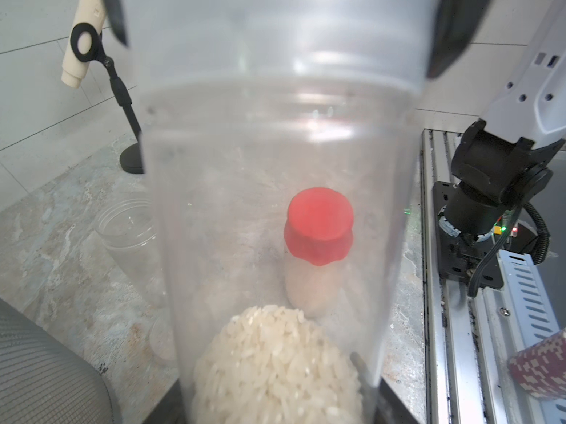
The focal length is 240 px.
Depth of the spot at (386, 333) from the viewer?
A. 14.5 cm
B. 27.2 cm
B.
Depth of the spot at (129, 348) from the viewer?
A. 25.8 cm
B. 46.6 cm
A.
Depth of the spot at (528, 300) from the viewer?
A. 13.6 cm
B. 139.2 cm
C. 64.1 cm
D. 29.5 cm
D.
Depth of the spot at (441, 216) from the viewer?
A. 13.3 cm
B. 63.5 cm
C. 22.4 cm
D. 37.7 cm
D.
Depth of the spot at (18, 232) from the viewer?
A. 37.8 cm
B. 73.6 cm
A.
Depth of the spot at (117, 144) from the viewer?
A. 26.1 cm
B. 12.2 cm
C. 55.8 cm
C.
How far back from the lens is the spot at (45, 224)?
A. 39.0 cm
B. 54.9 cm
A.
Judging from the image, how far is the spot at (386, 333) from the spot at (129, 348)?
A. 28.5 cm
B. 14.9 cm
A.
